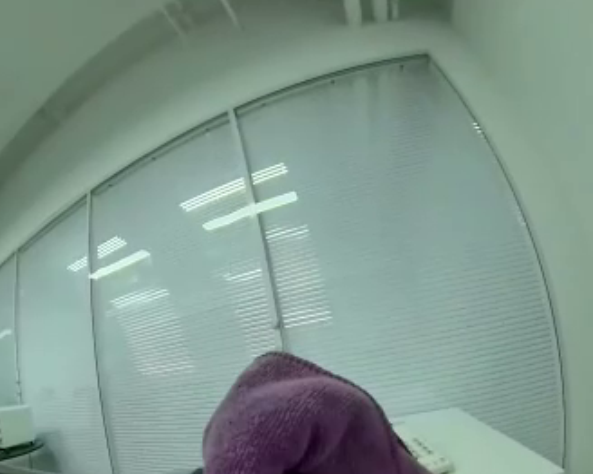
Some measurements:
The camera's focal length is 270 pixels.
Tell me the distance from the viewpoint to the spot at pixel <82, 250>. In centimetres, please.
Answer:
around 146.5 centimetres
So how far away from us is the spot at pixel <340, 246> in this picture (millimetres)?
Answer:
around 1145 millimetres
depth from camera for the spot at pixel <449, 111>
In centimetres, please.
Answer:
around 128.4 centimetres
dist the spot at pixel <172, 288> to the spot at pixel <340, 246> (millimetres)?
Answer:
around 804 millimetres
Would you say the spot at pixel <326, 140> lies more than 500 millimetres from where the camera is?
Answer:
yes
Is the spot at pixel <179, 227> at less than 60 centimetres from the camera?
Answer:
no
